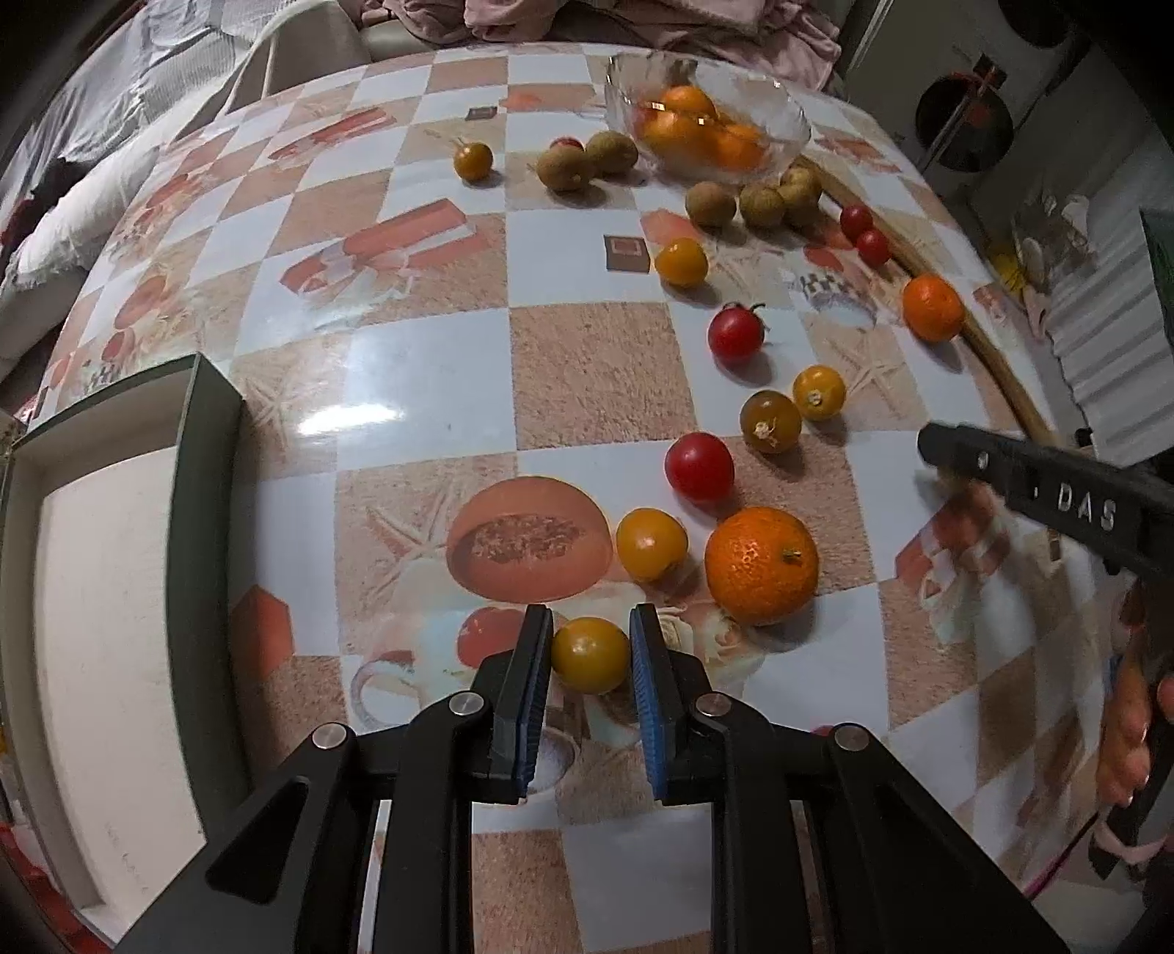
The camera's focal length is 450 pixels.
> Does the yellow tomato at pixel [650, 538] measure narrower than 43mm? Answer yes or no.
Yes
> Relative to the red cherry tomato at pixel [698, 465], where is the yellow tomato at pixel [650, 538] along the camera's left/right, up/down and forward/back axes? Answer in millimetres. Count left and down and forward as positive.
(+16, +22, -7)
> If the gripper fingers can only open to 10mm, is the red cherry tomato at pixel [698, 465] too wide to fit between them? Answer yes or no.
Yes
